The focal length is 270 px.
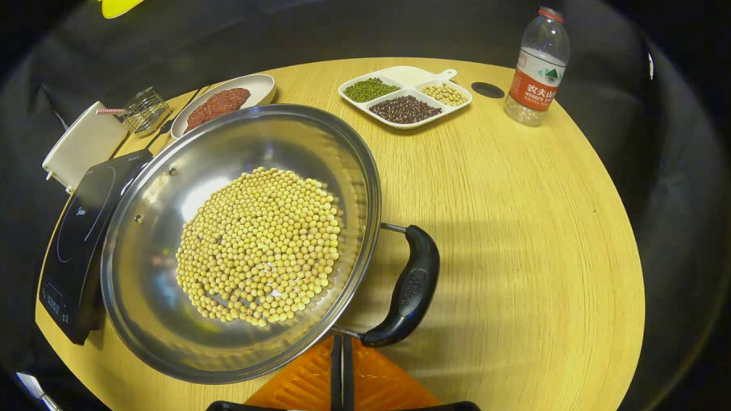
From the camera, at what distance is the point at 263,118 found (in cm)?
23.7

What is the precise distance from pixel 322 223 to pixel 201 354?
0.511 ft

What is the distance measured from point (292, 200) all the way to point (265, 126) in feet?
0.31

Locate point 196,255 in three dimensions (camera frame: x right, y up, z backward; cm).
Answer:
(-16.3, -5.2, -20.6)

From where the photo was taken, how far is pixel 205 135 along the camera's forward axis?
0.780 feet

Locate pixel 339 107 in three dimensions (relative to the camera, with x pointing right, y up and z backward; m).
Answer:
(-0.034, 0.162, -0.349)

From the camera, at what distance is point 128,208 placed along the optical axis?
7.66 inches

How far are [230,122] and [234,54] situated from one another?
40.7 cm

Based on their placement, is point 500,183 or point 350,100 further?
point 350,100

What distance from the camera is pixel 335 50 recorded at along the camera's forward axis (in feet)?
1.52

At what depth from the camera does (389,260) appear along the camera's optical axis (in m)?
0.20

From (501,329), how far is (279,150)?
273 millimetres

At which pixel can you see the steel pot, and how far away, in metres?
(164, 259), 0.201 metres

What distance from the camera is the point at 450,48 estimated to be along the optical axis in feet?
1.40

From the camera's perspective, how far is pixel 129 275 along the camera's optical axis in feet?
0.55

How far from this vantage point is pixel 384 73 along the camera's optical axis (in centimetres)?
37.7

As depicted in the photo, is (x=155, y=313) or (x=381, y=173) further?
(x=381, y=173)

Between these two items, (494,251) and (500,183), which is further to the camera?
(500,183)
